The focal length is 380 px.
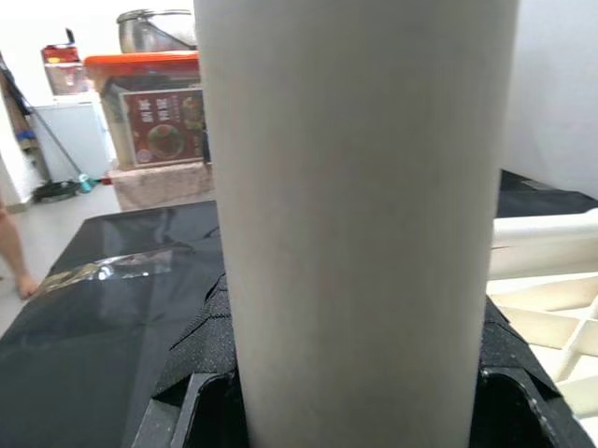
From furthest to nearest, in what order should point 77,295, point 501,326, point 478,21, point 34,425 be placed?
1. point 77,295
2. point 34,425
3. point 501,326
4. point 478,21

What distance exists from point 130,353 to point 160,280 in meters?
0.125

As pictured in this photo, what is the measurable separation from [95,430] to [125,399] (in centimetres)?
2.8

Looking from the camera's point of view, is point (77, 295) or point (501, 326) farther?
point (77, 295)

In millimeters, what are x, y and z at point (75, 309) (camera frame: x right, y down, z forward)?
(-249, 100, 422)

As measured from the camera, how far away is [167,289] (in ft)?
1.445

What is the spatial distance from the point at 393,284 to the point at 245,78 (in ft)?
0.106

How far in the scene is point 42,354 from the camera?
35.9cm

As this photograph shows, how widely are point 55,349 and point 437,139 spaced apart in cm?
42.5

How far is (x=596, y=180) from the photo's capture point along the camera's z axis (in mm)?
623

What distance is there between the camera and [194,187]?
1.047 m

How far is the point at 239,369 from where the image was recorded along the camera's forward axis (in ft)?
0.198

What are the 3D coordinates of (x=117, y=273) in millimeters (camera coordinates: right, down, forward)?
(-233, 69, 486)

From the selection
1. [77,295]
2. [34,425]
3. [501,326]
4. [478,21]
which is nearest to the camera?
[478,21]

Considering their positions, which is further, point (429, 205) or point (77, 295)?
point (77, 295)

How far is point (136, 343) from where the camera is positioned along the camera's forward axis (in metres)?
0.359

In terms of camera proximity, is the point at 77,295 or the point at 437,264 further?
the point at 77,295

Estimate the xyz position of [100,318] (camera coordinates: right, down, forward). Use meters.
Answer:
(-0.210, 0.105, 0.401)

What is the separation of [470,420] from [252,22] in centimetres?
6.8

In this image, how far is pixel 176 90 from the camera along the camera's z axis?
97.9 cm

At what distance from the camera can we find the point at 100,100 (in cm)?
96.8

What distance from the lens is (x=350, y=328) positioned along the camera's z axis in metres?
0.051

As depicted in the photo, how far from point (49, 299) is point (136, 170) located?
0.631 meters
